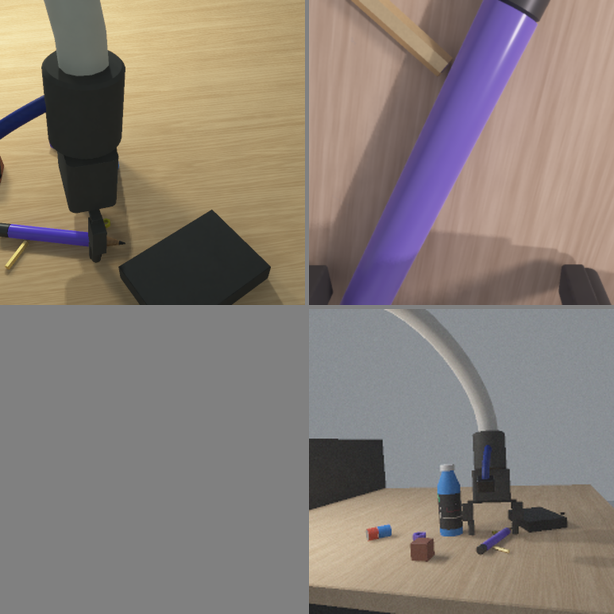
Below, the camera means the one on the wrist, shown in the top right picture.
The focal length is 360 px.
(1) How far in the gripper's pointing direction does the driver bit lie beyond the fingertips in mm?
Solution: 9 mm
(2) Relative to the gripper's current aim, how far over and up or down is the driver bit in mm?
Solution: 8 mm left, 78 mm up
